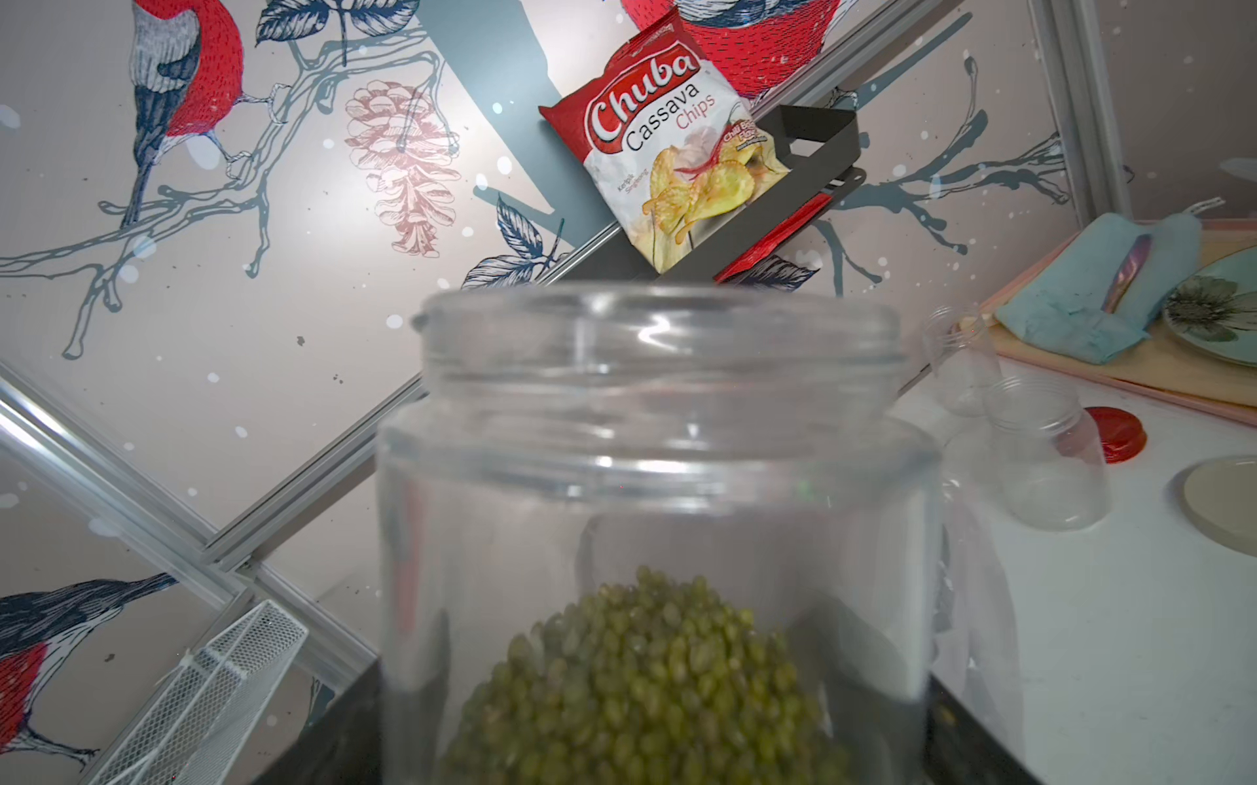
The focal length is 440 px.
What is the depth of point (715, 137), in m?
0.438
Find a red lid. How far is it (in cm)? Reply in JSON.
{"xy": [1123, 437], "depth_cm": 42.3}
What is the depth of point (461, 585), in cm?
7.5
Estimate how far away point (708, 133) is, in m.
0.442
